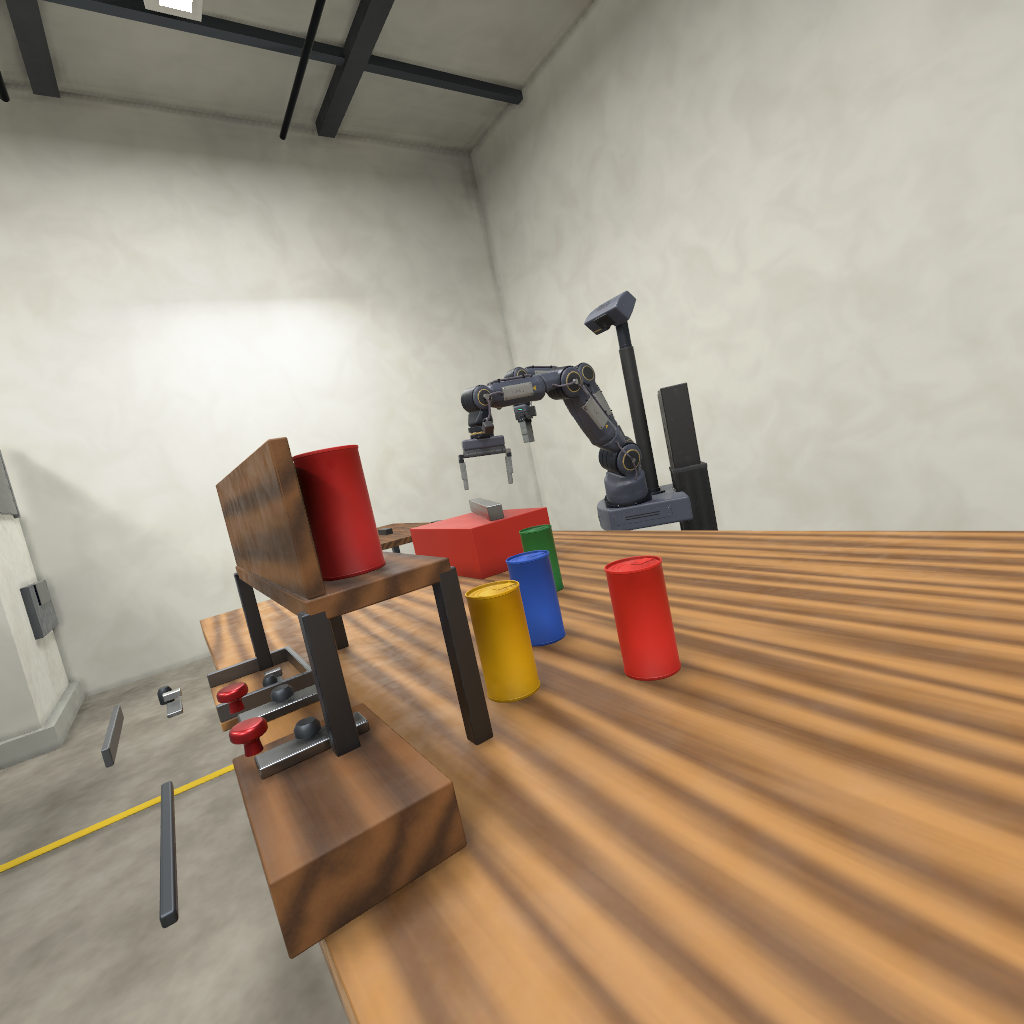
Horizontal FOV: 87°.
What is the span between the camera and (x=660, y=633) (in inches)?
22.00

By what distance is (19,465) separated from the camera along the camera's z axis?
397.3 cm

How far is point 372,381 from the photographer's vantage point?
544.4 cm

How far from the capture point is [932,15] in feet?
9.096

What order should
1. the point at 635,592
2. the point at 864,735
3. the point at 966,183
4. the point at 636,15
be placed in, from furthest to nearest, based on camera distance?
the point at 636,15 → the point at 966,183 → the point at 635,592 → the point at 864,735

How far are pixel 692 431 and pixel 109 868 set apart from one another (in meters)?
2.565

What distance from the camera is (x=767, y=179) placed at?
360.5 cm

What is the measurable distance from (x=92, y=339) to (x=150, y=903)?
4.219 meters

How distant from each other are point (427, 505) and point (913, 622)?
17.494 ft

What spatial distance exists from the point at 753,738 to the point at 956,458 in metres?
3.615

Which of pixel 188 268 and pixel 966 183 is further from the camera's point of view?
pixel 188 268

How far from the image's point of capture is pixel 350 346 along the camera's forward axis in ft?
17.496

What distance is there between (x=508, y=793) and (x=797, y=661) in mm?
319

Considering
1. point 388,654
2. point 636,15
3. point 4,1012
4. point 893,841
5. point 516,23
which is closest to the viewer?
point 893,841

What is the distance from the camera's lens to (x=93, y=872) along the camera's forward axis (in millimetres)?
1905

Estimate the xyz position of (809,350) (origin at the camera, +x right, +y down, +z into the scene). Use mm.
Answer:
(2008, -1090, 3634)

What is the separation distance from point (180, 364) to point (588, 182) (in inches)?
153.59

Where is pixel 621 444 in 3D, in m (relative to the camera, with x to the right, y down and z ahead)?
(0.348, -0.215, 1.713)

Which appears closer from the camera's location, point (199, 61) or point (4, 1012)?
point (4, 1012)

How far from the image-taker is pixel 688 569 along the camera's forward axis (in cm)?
95.3

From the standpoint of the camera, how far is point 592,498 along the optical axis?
227.48 inches

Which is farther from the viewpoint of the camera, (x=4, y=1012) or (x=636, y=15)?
(x=636, y=15)

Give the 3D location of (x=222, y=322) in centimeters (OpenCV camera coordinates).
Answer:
(-254.1, -166.3, 472.5)
